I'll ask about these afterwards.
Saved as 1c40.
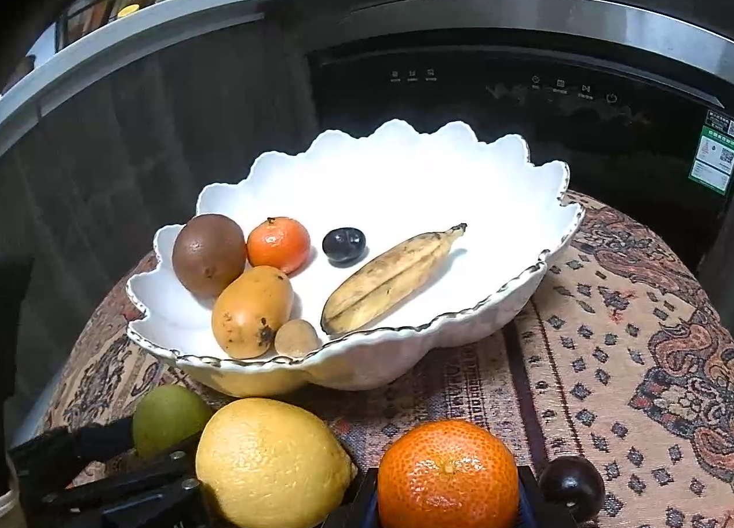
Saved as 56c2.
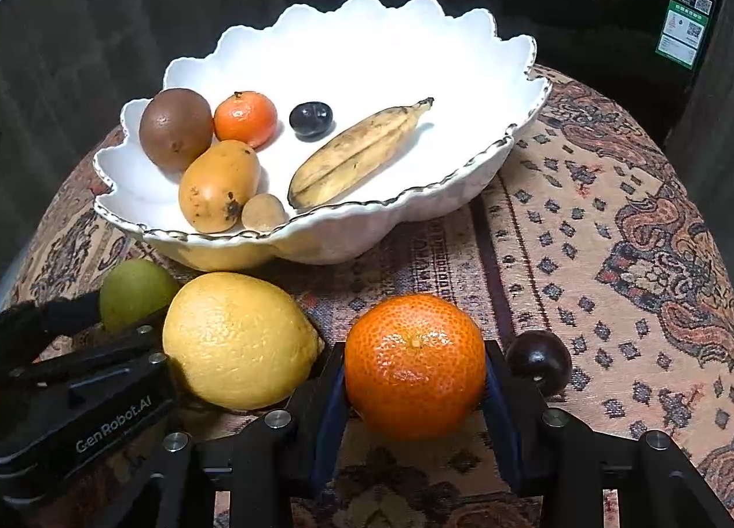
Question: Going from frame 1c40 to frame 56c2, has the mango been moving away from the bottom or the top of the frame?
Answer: The bottom.

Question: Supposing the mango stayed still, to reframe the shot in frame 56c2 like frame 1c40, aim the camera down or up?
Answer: Up.

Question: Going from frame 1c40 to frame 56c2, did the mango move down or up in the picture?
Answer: Up.

